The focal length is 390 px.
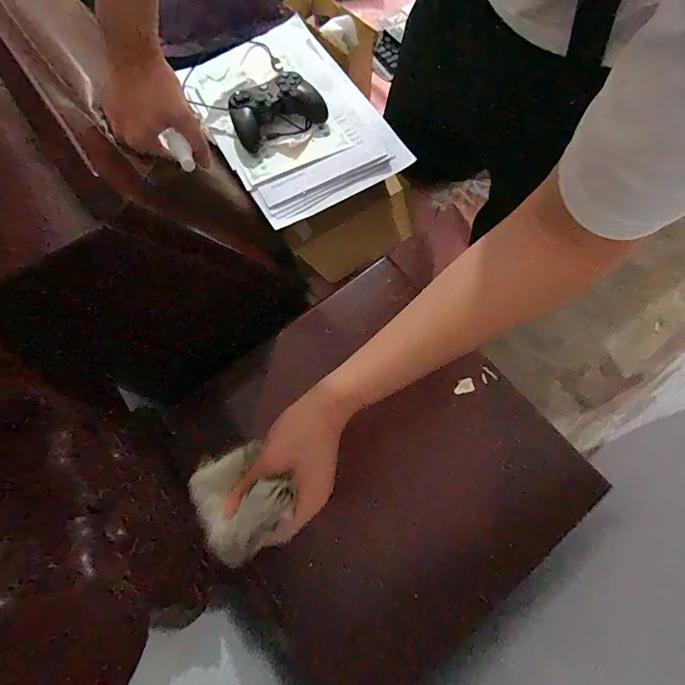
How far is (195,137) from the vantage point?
17.08 inches

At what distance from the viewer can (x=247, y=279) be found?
0.67m

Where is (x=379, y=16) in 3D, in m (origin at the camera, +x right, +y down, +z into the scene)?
(0.100, -0.870, 1.027)

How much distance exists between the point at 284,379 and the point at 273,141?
1.276 feet

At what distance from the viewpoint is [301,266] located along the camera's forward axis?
696 millimetres

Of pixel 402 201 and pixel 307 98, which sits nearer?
pixel 307 98

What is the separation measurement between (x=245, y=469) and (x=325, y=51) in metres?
0.72

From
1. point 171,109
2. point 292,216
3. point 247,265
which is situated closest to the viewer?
point 171,109

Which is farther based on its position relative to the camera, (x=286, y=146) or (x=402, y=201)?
(x=402, y=201)

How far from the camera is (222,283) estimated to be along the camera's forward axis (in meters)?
0.66

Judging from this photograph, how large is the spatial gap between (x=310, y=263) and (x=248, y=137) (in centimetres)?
22.1

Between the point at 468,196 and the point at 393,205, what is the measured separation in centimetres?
21.3

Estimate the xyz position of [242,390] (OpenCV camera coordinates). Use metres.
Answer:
(-0.166, 0.080, 0.639)

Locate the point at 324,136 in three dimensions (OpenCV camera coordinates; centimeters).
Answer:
(-2.9, -33.4, 62.4)

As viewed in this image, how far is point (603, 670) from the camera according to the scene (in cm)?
36.3

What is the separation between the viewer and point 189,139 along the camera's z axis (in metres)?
0.43

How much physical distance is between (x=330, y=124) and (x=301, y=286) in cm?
26.8

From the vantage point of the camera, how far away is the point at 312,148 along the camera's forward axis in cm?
61.8

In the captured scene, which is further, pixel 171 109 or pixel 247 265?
pixel 247 265

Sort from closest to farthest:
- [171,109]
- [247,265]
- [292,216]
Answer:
[171,109], [292,216], [247,265]

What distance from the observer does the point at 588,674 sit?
37.2cm

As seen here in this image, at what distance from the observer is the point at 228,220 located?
648 millimetres

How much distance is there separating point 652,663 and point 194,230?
2.438 feet
